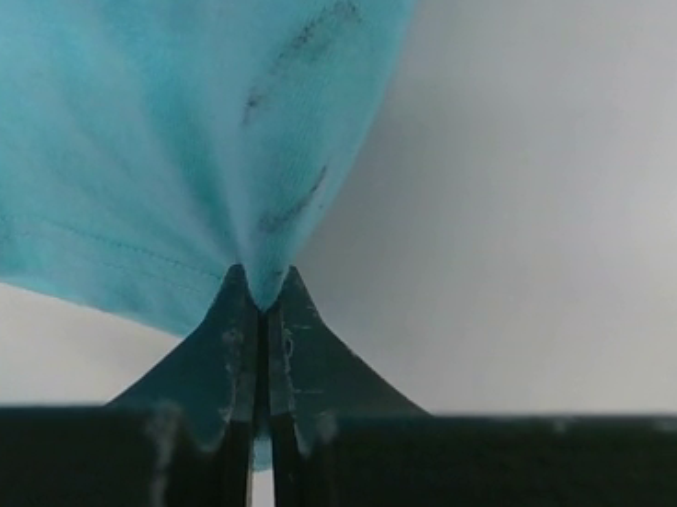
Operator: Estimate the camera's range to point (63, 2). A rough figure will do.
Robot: Approx. 5in.
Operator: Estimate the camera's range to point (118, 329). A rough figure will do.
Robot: Approx. 8in.
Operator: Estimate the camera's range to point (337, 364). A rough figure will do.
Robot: Approx. 4in.
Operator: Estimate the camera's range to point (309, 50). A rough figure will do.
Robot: Approx. 5in.
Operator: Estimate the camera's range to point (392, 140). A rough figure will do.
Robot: Approx. 5in.
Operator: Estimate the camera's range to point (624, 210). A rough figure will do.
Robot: Approx. 5in.
